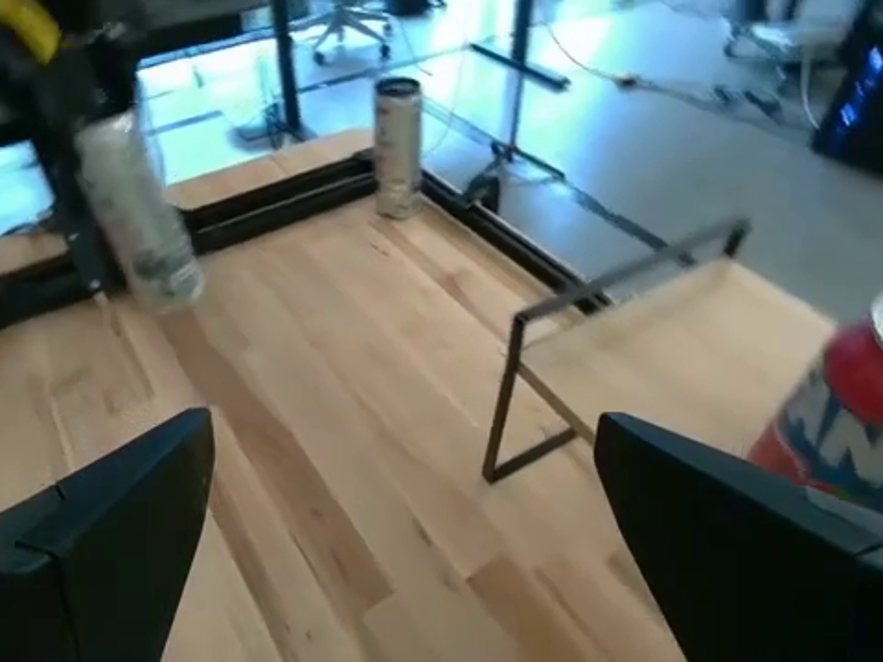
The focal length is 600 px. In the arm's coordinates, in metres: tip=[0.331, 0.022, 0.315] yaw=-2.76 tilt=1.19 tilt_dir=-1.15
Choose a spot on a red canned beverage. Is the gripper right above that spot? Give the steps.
Red canned beverage: pixel (850, 440)
Spot straight below the gripper: below the image
Gap right in the image ≈ 0.158 m
Gap up in the image ≈ 0.065 m
Image right, in the arm's axes = (cos(yaw), sin(yaw)) = (cos(-2.76), sin(-2.76)) = (-0.928, -0.372)
Image up, in the arm's axes = (-sin(yaw), cos(yaw)) = (0.372, -0.928)
Move = gap right * image right + gap up * image up = 0.158 * (-0.928, -0.372) + 0.065 * (0.372, -0.928) = (-0.122, -0.119) m
New position = tip + move = (0.331, 0.022) + (-0.122, -0.119) = (0.209, -0.097) m
Length of the move = sqrt((-0.122)^2 + (-0.119)^2) = 0.170 m
Lined up (within 0.02 m)? 0.170 >= 0.02, so no
